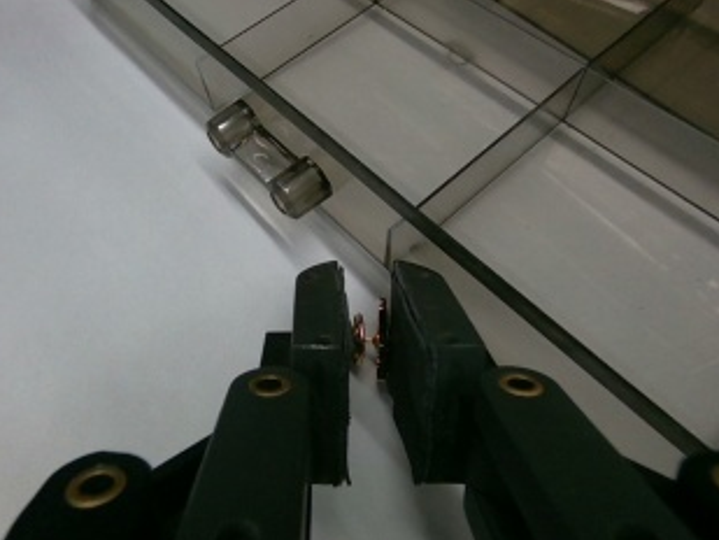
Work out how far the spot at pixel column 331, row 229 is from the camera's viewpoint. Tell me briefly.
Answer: Maybe 12.7 centimeters.
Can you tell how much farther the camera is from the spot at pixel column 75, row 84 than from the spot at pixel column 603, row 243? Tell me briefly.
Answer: 2.8 centimeters more distance.
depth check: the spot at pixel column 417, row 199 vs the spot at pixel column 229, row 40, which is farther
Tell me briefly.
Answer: The more distant is the spot at pixel column 229, row 40.
